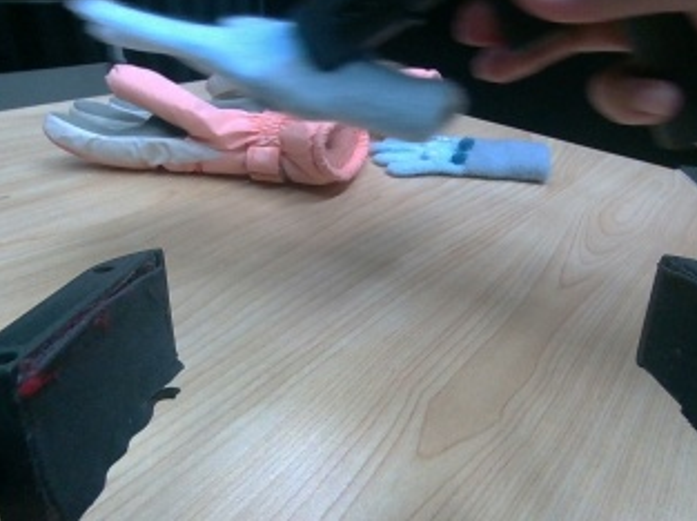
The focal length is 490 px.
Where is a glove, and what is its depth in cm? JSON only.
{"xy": [199, 136], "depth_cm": 30.8}
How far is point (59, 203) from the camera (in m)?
0.28
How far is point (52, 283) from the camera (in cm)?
21.6
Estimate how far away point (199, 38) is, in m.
0.18
